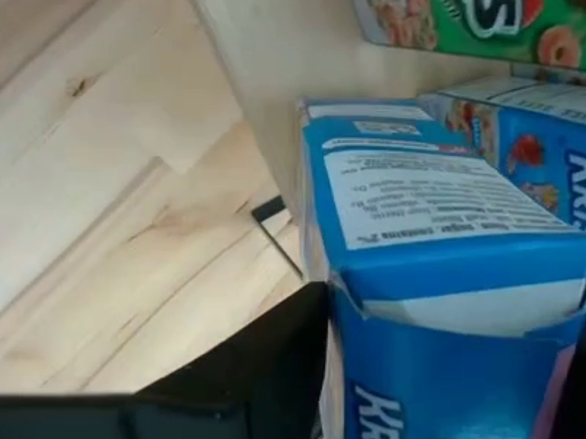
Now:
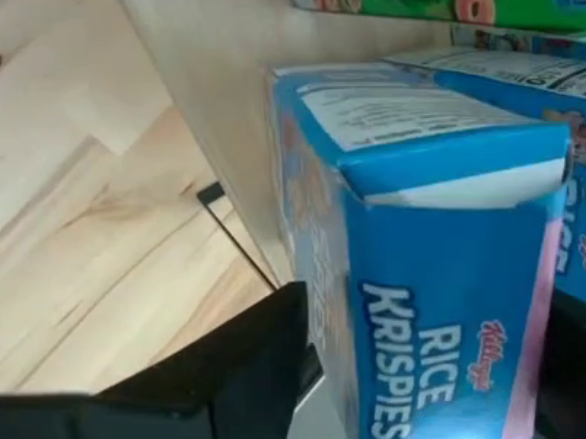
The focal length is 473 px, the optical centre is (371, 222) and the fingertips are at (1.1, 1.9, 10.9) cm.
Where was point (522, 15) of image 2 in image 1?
out of view
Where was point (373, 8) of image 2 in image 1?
[450, 46]
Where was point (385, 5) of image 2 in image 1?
[463, 44]
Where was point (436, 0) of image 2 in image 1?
[518, 43]
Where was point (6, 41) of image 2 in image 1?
[90, 68]
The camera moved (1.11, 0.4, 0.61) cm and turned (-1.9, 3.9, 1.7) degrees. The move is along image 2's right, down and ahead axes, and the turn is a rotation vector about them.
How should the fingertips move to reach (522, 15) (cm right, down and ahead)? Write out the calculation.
Same point in image 1: out of view, so can't triangulate
Depth by eye ≈ 9.4 cm
Right of the camera = (x − centre x) × depth ÷ focal length = (522 − 371) × 9.4 ÷ 473 = 3.0 cm
Down from the camera = (y − centre y) × depth ÷ focal length = (15 − 222) × 9.4 ÷ 473 = -4.1 cm
Offset = (right, down, depth) − fingertips = (3.0, -4.1, 9.4) − (1.1, 1.9, 10.9) = (1.9, -6.0, -1.5) cm
Between the fingers? no
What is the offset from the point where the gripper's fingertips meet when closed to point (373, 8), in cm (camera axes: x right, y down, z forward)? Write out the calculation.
Same point in image 1: (450, 46)
Lens distortion: small
With the camera's turn undone = (450, 46) rotated by (1.9, -3.9, -1.7) degrees = (413, 28)
Shift in x = 413 − 373 = 40 px
Pixels from centre = 413 − 371 = 42 px
Depth = (focal length × move right − pixels from centre × move ahead) ÷ shift = (473 × 1.11 − 42 × 0.61) ÷ 40 = (525.03 − 25.62) ÷ 40 = 499.41 ÷ 40 = 12.5 cm
Right of the camera = (x − centre x) × depth ÷ focal length = (373 − 371) × 12.5 ÷ 473 = 0.1 cm
Down from the camera = (y − centre y) × depth ÷ focal length = (8 − 222) × 12.5 ÷ 473 = -5.7 cm
Offset = (right, down, depth) − fingertips = (0.1, -5.7, 12.5) − (1.1, 1.9, 10.9) = (-1.0, -7.6, 1.6) cm
Between the fingers? no
